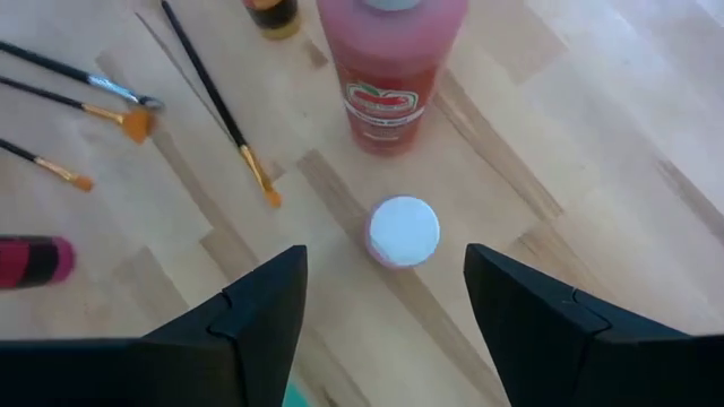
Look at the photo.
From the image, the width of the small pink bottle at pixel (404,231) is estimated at 2.8 cm.
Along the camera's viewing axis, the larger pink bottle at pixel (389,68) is 12.2 cm out.
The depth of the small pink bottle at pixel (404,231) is 14.1 cm.
